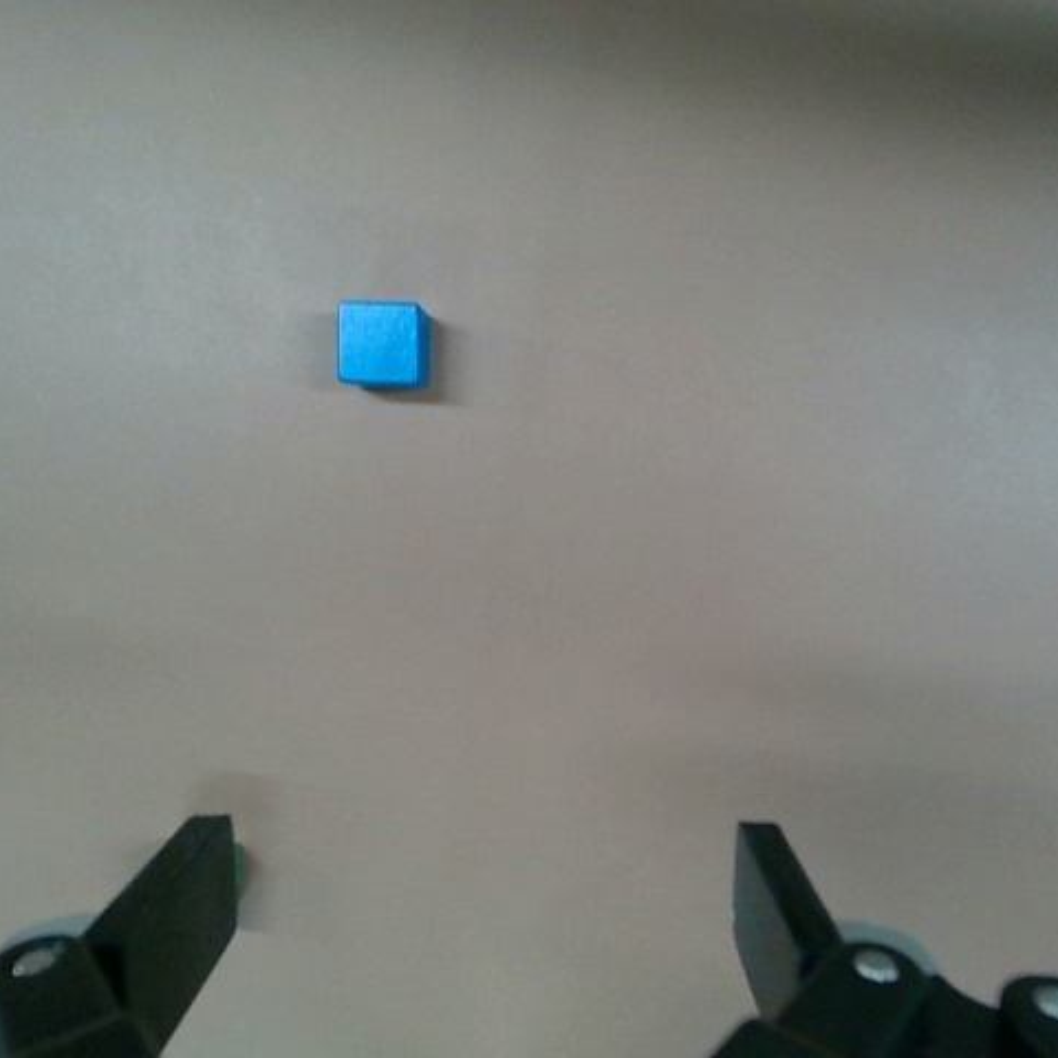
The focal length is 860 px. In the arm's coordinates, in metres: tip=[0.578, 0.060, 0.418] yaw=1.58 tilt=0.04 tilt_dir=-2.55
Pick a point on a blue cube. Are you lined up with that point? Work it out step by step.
Blue cube: pixel (384, 344)
Where the gripper would land: (541, 568)
Offset right in the picture ≈ -0.093 m
Offset up in the picture ≈ 0.144 m
Picture right, in the arm's axes = (cos(yaw), sin(yaw)) = (cos(1.58), sin(1.58)) = (-0.009, 1.000)
Picture up, in the arm's axes = (-sin(yaw), cos(yaw)) = (-1.000, -0.009)
Move = offset right × picture right + offset up × picture up = -0.093 × (-0.009, 1.000) + 0.144 × (-1.000, -0.009) = (-0.143, -0.094) m
Goal = tip + move = (0.578, 0.060) + (-0.143, -0.094) = (0.435, -0.034) m
Distance to move = √((-0.143)² + (-0.094)²) = 0.171 m
Lined up (within 0.02 m)? 0.171 ≥ 0.02, so no
